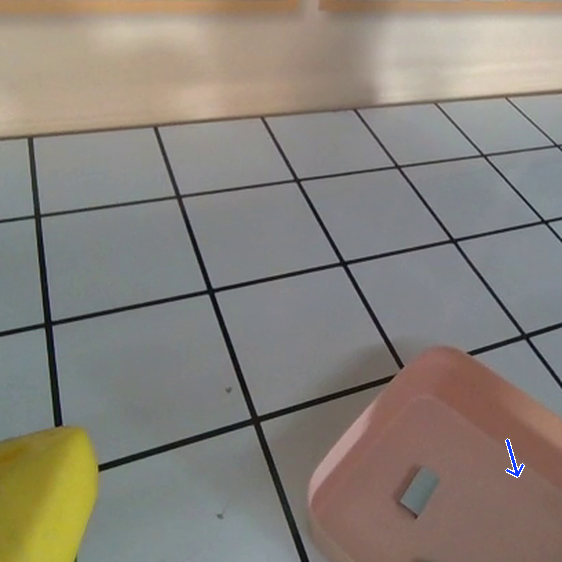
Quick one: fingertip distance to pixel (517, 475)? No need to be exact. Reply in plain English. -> That's about 26 cm.
